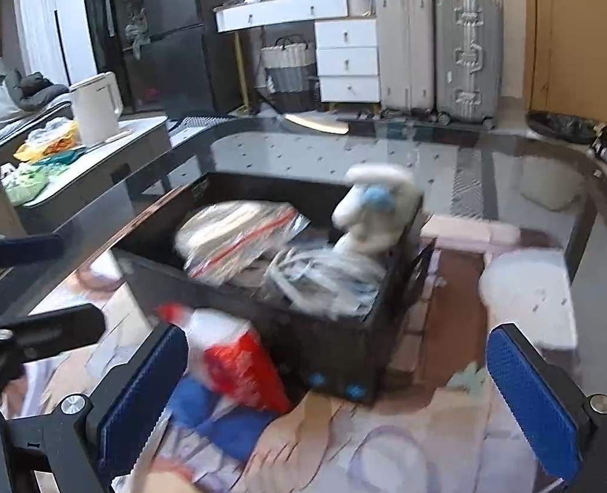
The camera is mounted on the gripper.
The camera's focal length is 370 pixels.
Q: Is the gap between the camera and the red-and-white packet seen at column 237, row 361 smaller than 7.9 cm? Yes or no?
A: No
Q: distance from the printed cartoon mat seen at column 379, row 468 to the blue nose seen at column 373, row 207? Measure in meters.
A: 0.137 m
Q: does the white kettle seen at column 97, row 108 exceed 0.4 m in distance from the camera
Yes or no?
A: Yes
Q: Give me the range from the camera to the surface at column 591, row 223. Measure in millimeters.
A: 295 mm
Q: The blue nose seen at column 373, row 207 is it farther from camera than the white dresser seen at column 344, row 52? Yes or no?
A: No
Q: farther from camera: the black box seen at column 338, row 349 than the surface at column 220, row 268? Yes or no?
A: No
